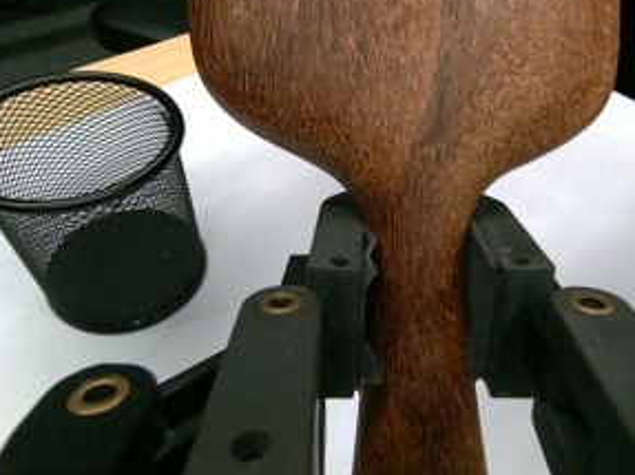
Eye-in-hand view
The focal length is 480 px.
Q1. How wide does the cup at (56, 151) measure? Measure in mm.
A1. Side to side, the width of the cup at (56, 151) is about 86 mm.

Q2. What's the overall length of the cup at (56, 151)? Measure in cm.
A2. Measured end to end, the cup at (56, 151) is approximately 12.6 cm.

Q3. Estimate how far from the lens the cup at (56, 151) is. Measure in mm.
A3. Looking through the camera, the cup at (56, 151) is about 226 mm away.

